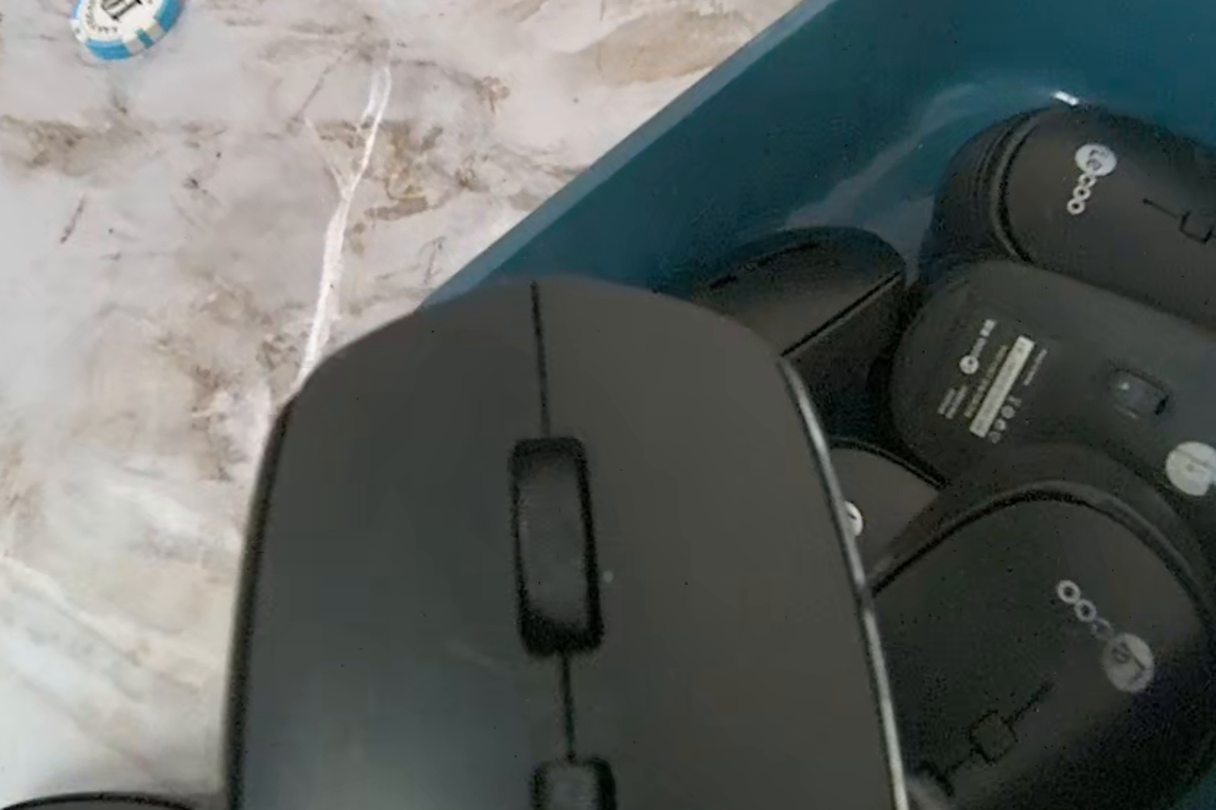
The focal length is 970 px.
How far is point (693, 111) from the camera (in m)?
0.23
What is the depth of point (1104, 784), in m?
0.17
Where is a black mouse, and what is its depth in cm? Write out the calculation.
Location: (565, 696)
Opposite edges: (226, 715), (894, 715)
Apparent size = 894 − 226 = 668 px
True size ≈ 5.5 cm
Distance from the camera = focal length × true size / apparent size = 970 × 5.5 / 668 = 8.0 cm
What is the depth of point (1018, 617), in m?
0.17
